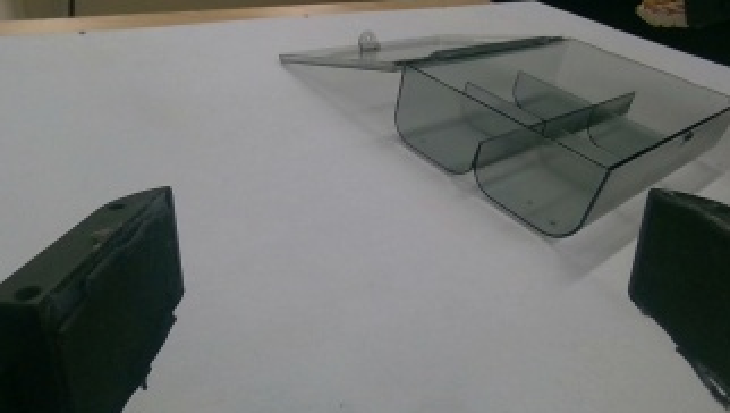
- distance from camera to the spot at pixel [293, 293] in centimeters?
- 18.2 cm.
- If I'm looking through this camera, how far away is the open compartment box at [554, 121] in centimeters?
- 28.2 cm.
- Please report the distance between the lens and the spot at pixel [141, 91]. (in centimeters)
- 30.5 cm.
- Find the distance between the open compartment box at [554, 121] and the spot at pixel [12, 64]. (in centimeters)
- 34.4 cm.
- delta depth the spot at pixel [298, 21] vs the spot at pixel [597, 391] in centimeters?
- 32.5 cm.
